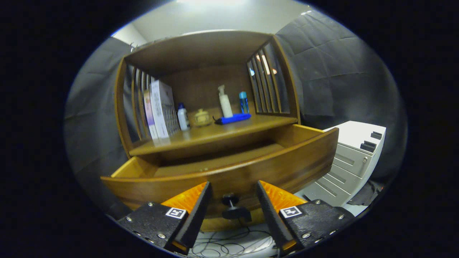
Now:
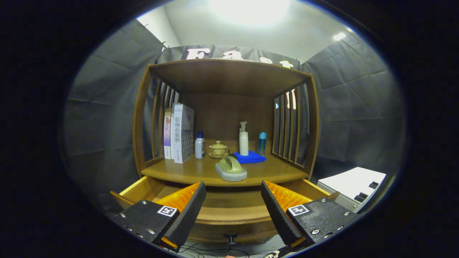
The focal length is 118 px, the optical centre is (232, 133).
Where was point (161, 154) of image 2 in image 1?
[147, 135]
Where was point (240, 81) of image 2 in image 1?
[207, 50]
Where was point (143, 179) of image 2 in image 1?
[133, 160]
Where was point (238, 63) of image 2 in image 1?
[202, 35]
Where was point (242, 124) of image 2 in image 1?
[221, 89]
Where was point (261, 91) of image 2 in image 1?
[231, 57]
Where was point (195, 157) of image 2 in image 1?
[181, 129]
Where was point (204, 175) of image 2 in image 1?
[192, 139]
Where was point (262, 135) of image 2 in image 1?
[242, 94]
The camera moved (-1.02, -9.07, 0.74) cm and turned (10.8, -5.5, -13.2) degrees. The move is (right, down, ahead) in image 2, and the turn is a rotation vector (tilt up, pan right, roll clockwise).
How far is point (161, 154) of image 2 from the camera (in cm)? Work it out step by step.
Same point in image 1: (147, 135)
Lens distortion: too large to triangulate
Estimated depth ≈ 41.4 cm
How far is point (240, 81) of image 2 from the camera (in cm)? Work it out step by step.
Same point in image 1: (207, 50)
Lens distortion: too large to triangulate
Estimated depth ≈ 43.4 cm
